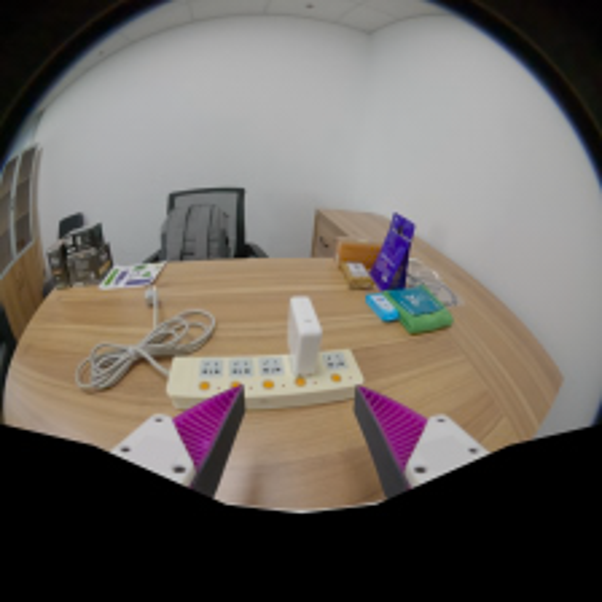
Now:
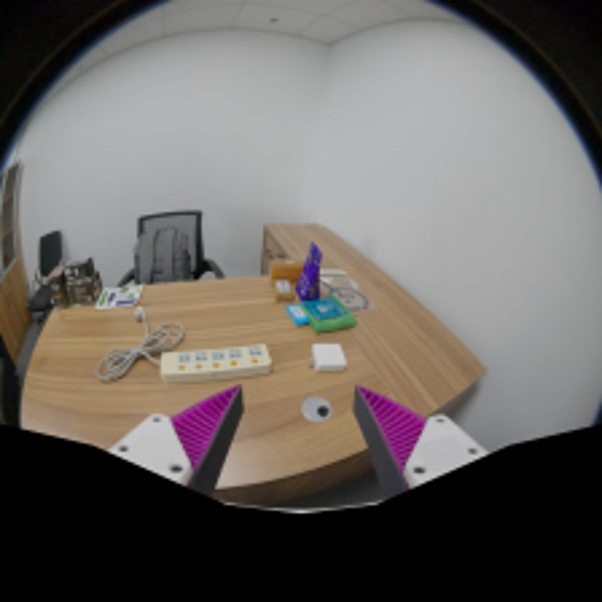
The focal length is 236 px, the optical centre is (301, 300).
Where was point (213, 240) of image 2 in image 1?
[256, 227]
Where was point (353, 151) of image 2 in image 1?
[413, 132]
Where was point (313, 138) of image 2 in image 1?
[364, 122]
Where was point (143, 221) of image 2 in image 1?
[175, 197]
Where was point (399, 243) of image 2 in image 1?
[474, 231]
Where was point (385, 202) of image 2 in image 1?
[456, 186]
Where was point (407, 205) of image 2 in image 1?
[481, 189]
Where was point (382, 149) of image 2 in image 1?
[447, 129]
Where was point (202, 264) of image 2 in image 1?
[244, 248]
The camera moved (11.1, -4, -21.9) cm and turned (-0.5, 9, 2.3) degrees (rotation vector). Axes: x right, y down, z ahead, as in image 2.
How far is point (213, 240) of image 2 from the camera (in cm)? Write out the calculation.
In image 1: (256, 227)
Lens distortion: too large to triangulate
Estimated depth ≈ 180.8 cm
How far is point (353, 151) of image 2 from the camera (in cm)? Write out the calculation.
In image 1: (413, 132)
Lens distortion: too large to triangulate
Estimated depth ≈ 126.3 cm
